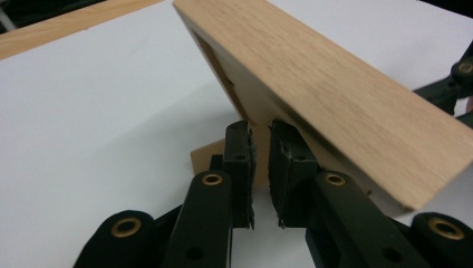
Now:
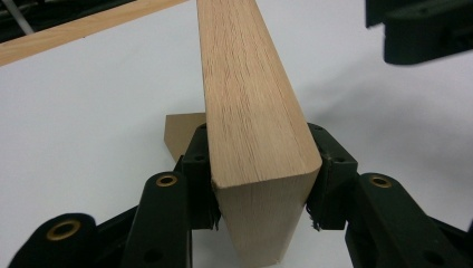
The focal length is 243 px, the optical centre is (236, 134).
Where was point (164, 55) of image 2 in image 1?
[175, 46]
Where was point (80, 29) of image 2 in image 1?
[80, 21]
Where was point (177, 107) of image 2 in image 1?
[196, 100]
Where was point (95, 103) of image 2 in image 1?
[108, 98]
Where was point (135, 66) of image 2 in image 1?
[146, 58]
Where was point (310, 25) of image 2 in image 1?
[320, 14]
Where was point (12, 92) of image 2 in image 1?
[16, 88]
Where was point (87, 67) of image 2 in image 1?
[94, 60]
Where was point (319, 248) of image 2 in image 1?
hidden
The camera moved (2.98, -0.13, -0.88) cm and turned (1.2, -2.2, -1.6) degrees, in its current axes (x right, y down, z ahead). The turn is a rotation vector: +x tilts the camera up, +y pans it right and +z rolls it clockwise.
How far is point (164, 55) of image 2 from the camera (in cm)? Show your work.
In image 1: (175, 46)
Lens distortion: small
Without the rotation = (175, 46) rotated by (-1.2, 2.2, 1.6) degrees = (188, 51)
Disparity in x = 188 − 164 = 24 px
Pixels from centre = 188 − 236 = -48 px
Depth = (focal length × move right − pixels from centre × move ahead) / disparity = (243 × 2.98 − (-48) × (-0.88)) / 24 = (724.14 − 42.24) / 24 = 681.9 / 24 = 28.4 cm
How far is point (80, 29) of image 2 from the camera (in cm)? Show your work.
In image 1: (80, 21)
Lens distortion: small
Without the rotation = (80, 21) rotated by (-1.2, 2.2, 1.6) degrees = (97, 26)
Disparity in x = 97 − 80 = 17 px
Pixels from centre = 97 − 236 = -139 px
Depth = (focal length × move right − pixels from centre × move ahead) / disparity = (243 × 2.98 − (-139) × (-0.88)) / 17 = (724.14 − 122.32) / 17 = 601.82 / 17 = 35.4 cm
